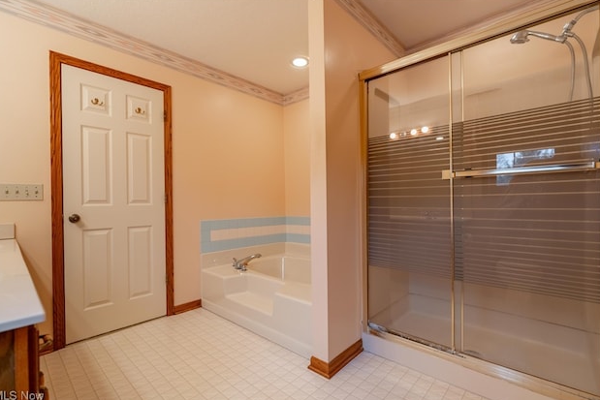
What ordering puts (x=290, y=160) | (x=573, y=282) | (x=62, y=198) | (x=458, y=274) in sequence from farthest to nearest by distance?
(x=290, y=160)
(x=62, y=198)
(x=458, y=274)
(x=573, y=282)

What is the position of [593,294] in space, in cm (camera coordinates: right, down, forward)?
(126, 41, 117)

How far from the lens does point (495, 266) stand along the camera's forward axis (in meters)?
1.41

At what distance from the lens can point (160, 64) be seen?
7.48ft

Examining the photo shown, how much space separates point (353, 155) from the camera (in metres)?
1.77

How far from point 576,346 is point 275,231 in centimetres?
249

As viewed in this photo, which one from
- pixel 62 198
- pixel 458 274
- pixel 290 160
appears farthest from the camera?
pixel 290 160

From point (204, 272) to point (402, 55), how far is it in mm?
2578

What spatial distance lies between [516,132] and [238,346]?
2.05 metres

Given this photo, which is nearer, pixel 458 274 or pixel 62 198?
pixel 458 274

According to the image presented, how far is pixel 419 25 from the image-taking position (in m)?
2.01

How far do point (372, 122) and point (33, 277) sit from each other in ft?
7.81

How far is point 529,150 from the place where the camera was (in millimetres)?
1337

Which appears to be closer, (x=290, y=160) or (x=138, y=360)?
(x=138, y=360)

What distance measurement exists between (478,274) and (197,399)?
158cm

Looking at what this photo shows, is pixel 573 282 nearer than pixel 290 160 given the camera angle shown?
Yes

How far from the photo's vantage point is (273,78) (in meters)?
2.79

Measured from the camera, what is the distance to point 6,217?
163 cm

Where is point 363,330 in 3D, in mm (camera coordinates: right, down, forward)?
(424, 869, 1807)

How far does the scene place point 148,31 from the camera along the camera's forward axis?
202cm

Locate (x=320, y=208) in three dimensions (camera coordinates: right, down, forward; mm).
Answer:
(118, 51, 1589)

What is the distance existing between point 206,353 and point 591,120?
236 centimetres

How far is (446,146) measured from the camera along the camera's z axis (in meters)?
1.55
